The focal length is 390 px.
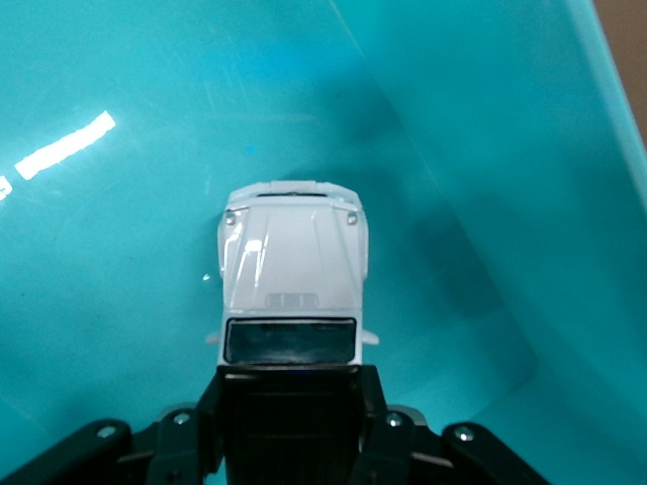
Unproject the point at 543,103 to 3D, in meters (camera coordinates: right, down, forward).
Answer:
(0.051, -0.033, 0.091)

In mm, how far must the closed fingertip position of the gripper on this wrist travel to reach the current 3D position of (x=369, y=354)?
50

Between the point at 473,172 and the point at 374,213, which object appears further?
the point at 374,213

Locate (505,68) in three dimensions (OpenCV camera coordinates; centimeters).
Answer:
(4.4, -4.3, 9.4)

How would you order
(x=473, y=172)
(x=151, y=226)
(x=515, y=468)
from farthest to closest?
(x=151, y=226) > (x=473, y=172) > (x=515, y=468)

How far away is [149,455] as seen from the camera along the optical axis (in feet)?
0.348

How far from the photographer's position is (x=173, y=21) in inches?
5.85

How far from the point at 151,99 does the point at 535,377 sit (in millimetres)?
239

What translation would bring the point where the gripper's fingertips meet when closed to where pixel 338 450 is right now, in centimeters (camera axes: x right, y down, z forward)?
(1.5, 0.8, -3.6)

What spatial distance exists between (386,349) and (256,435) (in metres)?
0.093

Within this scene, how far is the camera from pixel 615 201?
0.296 ft

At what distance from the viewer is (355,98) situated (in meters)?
0.166

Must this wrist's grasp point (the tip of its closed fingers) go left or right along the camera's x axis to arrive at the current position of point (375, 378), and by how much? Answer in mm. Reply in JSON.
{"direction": "right", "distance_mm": 29}

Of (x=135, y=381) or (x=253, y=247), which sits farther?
(x=135, y=381)

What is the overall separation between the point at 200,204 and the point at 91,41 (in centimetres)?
7.2

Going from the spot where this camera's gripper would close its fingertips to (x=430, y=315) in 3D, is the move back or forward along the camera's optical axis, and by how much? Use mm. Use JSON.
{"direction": "forward", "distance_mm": 36}

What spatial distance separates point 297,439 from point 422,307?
9.7 centimetres

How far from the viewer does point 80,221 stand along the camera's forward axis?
0.534ft

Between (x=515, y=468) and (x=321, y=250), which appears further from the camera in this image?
(x=321, y=250)

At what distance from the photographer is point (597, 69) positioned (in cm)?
7.3

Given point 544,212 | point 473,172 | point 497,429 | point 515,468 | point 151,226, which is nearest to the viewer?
point 515,468

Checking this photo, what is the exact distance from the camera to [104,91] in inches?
5.96

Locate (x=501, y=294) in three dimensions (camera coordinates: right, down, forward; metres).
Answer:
(0.090, 0.026, 0.200)

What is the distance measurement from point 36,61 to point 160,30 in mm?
47

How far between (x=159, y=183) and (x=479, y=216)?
0.135 m

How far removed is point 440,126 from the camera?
0.473 ft

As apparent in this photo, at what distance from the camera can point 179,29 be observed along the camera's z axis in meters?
0.150
